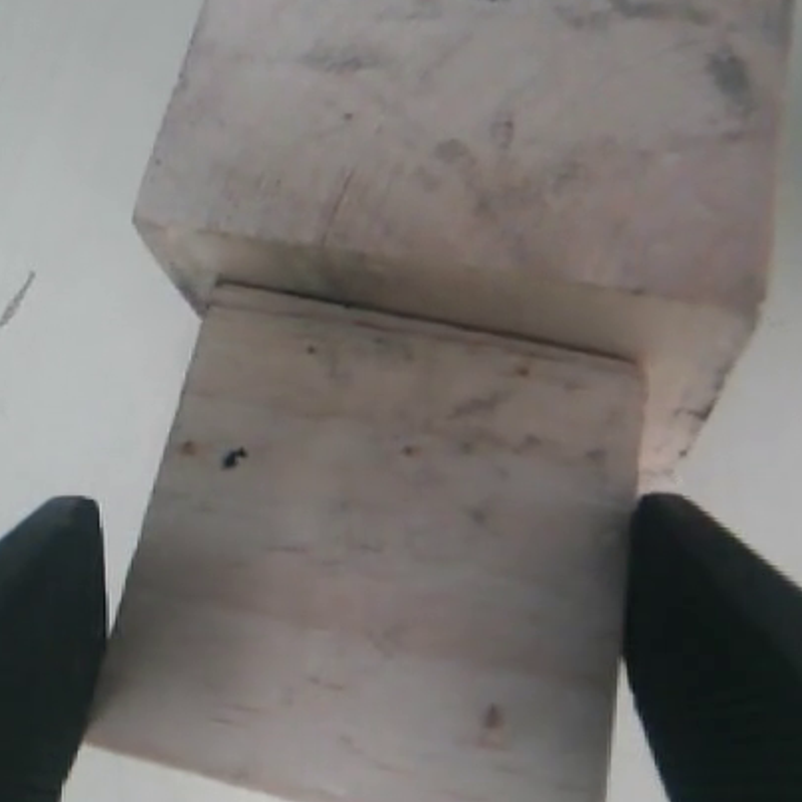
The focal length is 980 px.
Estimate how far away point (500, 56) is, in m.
0.119
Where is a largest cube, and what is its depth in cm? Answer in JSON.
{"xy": [504, 76], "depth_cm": 11.8}
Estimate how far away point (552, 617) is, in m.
0.109
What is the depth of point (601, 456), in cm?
11.6
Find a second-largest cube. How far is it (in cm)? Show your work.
Location: (385, 596)
Opposite edges: (146, 519), (621, 612)
Size in pixels = sqrt((621 - 146)^2 + (612 - 519)^2) = 484 px
Real size: about 5.7 cm
Distance from the camera = focal length * real size / size in pixels = 980 * 5.7 / 484 = 11.5 cm
